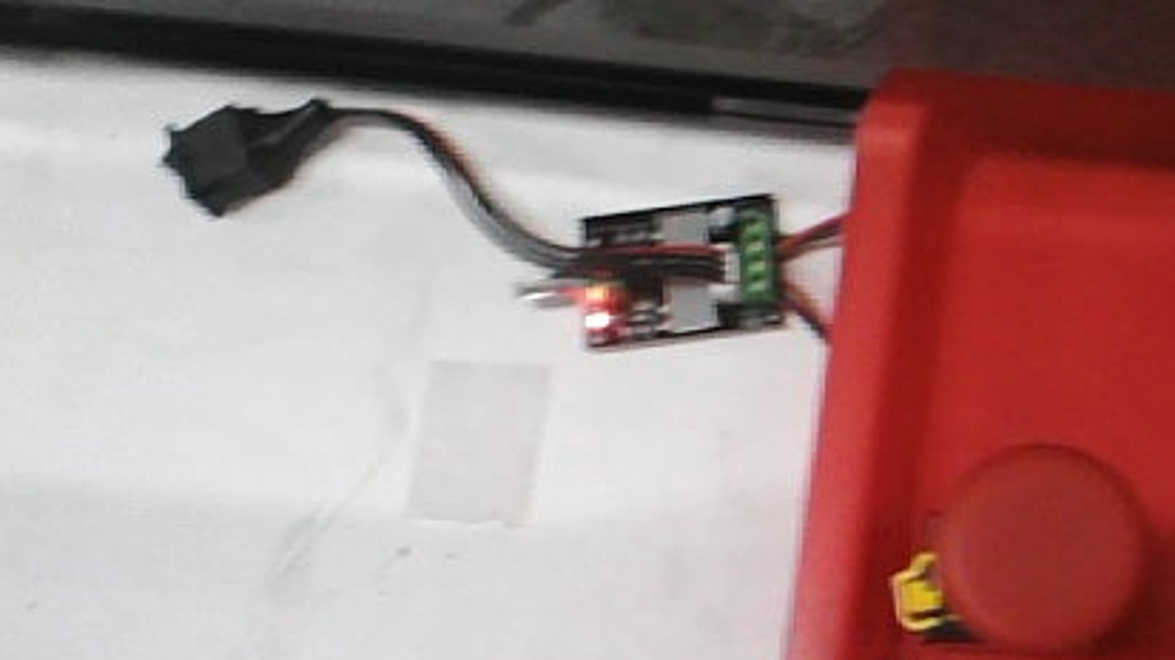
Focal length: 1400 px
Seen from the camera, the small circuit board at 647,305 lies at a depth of 14in.
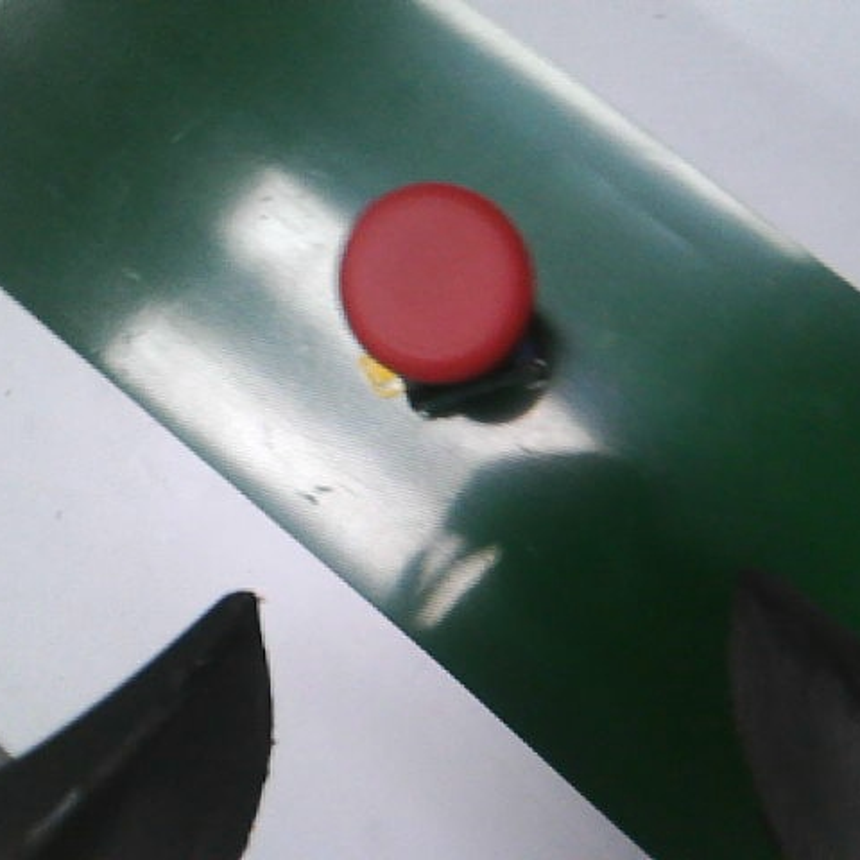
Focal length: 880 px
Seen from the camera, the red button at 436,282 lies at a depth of 7in.
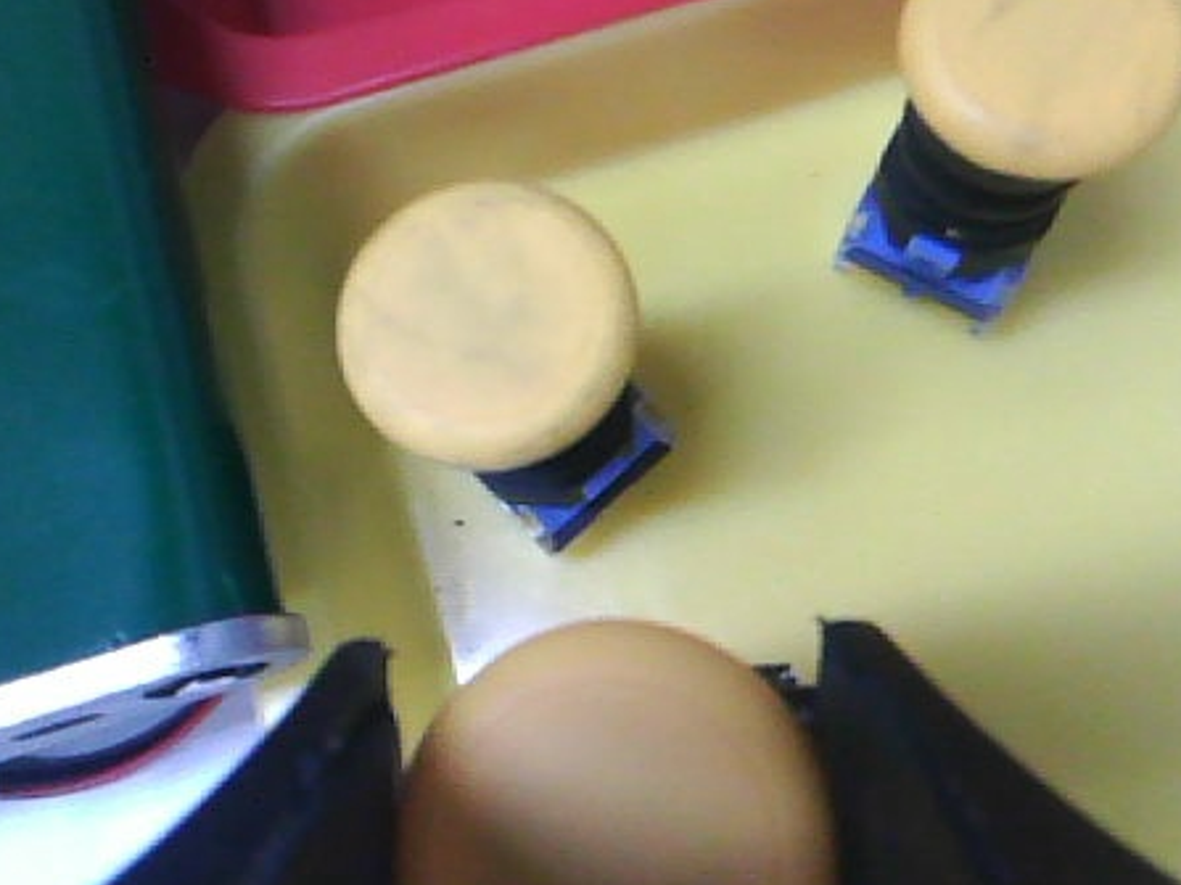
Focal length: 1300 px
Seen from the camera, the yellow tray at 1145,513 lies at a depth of 9in.
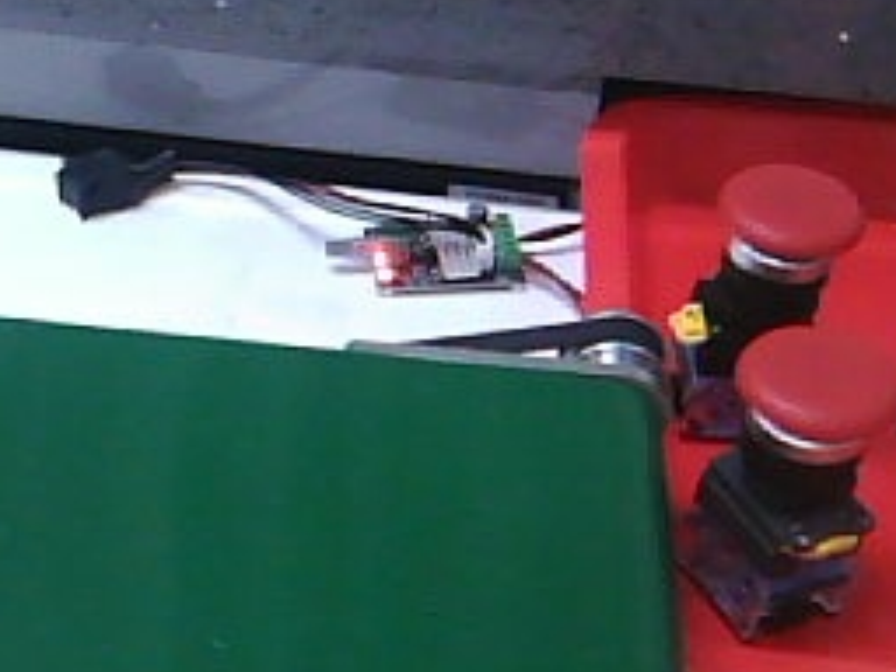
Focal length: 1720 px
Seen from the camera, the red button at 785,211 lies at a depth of 18in.
